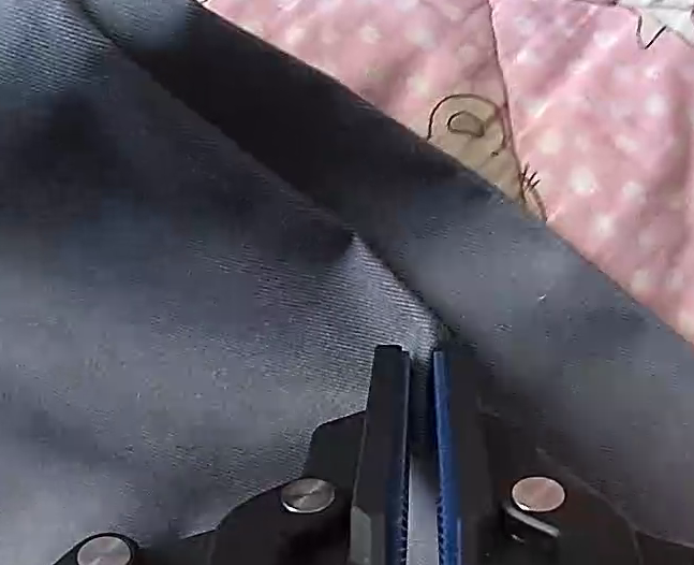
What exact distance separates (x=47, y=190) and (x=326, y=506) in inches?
3.78

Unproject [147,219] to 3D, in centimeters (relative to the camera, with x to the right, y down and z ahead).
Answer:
(-4.1, -1.2, 13.3)

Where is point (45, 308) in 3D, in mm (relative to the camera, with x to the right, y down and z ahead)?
(-64, 7, 131)

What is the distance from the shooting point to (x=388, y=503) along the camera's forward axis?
0.079 meters

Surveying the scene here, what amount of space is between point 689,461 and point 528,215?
65 mm

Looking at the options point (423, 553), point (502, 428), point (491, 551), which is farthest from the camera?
point (423, 553)

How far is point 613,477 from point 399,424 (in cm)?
6.0

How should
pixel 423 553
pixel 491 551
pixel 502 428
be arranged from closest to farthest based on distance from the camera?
pixel 491 551 < pixel 502 428 < pixel 423 553

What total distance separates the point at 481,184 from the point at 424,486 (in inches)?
2.46

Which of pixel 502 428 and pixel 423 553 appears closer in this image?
pixel 502 428

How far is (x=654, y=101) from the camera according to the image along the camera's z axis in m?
0.141

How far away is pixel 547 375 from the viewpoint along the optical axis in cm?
12.9

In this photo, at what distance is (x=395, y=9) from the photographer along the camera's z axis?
0.145m

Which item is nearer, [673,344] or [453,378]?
[453,378]

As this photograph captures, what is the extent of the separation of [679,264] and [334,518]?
10.3cm

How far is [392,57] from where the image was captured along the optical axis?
144 millimetres

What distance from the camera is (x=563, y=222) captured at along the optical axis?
0.139m

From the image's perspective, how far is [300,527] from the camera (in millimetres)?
74

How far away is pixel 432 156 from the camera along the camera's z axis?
13.6 centimetres

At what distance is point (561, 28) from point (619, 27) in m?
0.016

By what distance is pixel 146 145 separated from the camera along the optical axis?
133mm

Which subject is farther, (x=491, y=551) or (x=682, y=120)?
(x=682, y=120)

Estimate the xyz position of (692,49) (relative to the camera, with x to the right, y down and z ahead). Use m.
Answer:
(0.086, -0.057, 0.142)
